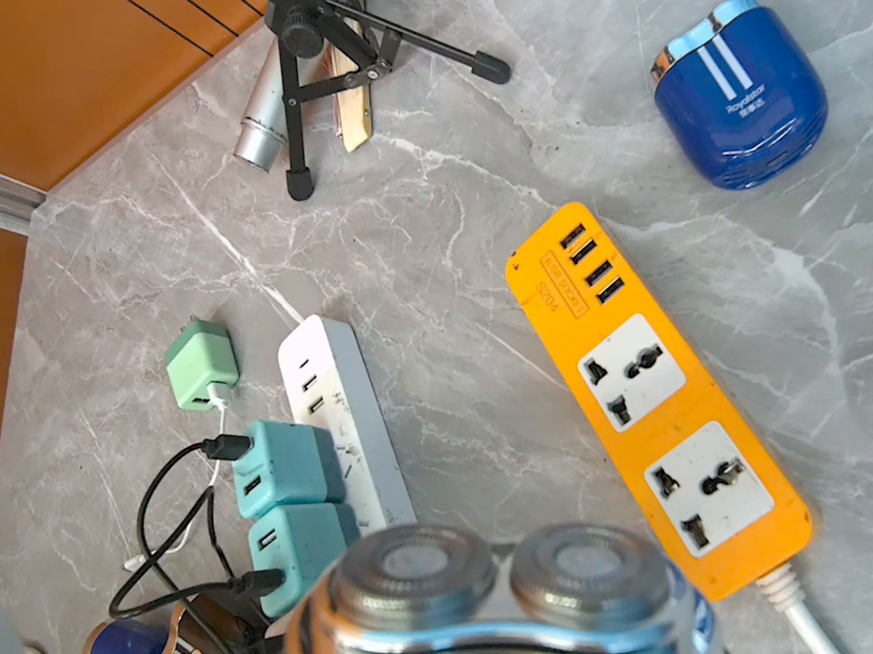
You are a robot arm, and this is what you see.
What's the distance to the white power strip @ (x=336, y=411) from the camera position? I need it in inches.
Roughly 12.7 in from the viewpoint.

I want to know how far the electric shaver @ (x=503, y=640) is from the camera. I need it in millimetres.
Maybe 64 mm.

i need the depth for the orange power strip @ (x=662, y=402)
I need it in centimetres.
The depth is 22.7 cm.

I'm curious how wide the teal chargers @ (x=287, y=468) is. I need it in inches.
About 1.9 in.

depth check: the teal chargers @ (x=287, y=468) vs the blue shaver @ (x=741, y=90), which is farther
I think the teal chargers.

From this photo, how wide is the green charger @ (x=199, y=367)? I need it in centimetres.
Roughly 4.9 cm.

